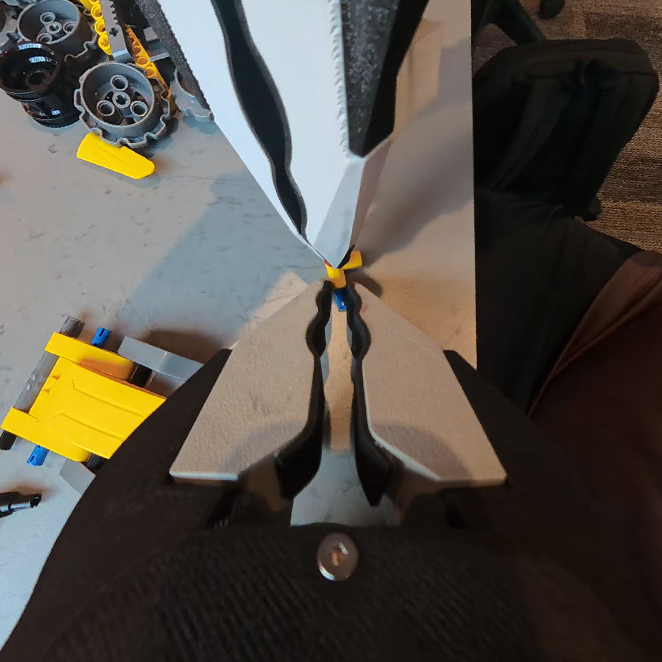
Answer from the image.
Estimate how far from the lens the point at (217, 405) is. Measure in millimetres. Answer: 80
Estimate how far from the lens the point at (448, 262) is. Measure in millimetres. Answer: 156
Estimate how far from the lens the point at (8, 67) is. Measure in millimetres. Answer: 159
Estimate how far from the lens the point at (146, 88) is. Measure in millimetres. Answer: 162
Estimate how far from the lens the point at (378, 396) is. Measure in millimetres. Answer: 82
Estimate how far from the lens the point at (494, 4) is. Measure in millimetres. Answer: 784
